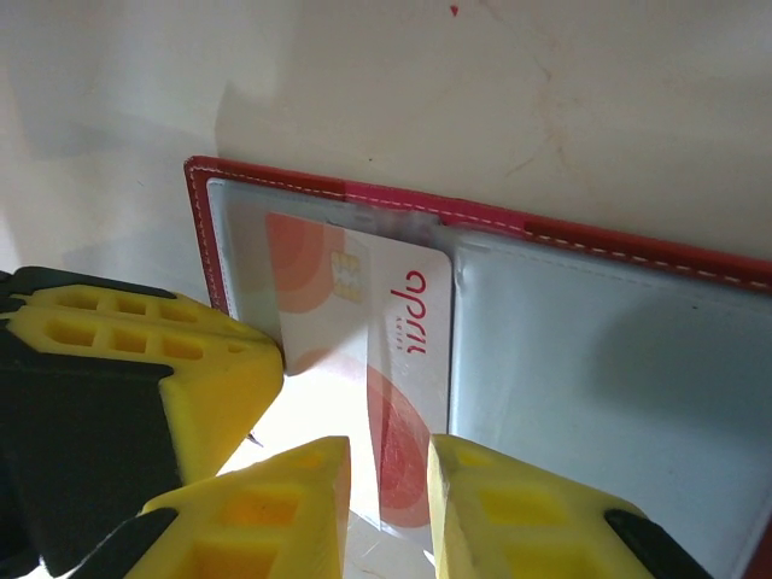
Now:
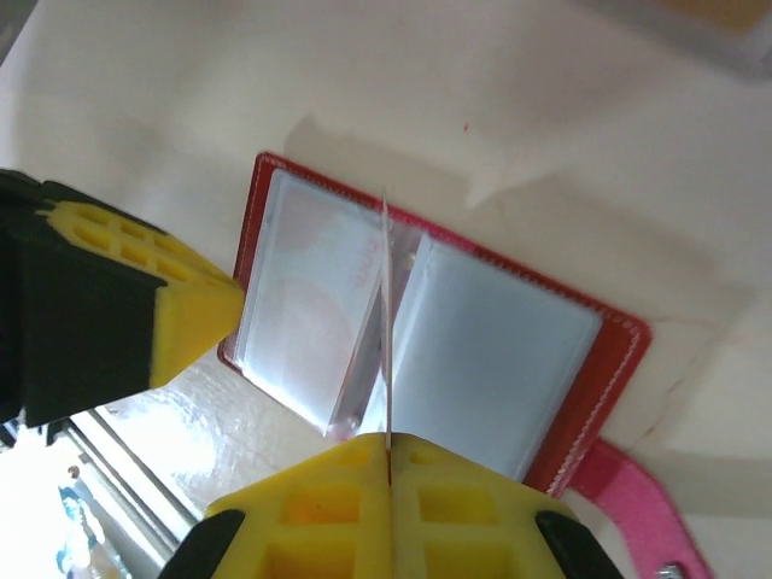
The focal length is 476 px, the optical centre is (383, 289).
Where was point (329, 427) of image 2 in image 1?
[382, 520]
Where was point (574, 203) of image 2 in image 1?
[723, 82]
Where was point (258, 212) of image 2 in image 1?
[212, 244]
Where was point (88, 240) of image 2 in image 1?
moved
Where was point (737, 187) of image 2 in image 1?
out of view
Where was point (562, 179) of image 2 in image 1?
[682, 39]
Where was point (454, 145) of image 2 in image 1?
[444, 50]
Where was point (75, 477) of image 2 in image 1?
hidden
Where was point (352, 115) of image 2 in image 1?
[281, 60]
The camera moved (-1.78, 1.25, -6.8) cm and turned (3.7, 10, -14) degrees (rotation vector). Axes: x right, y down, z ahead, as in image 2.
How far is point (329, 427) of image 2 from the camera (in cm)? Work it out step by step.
In image 1: (382, 520)
Lens distortion: small
Corrected for the turn = (382, 520) rotated by (-3.7, -10, 14) degrees = (234, 548)
Parallax in y = 548 - 427 = 121 px
Pixels from centre = 548 - 289 = 259 px
Depth = (focal length * move down - pixels from centre * move ahead) / parallax = (476 * 1.25 - 259 * (-6.8)) / 121 = (595 - (-1761.2)) / 121 = 2356.2 / 121 = 19.5 cm
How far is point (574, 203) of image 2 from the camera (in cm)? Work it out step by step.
In image 1: (723, 82)
Lens distortion: small
Corrected for the turn = (723, 82) rotated by (-3.7, -10, 14) degrees = (636, 204)
Parallax in x = 636 - 574 = 62 px
Pixels from centre = 636 - 383 = 253 px
Depth = (focal length * move right - pixels from centre * move ahead) / parallax = (476 * (-1.78) - 253 * (-6.8)) / 62 = (-847.28 - (-1720.4)) / 62 = 873.12 / 62 = 14.1 cm
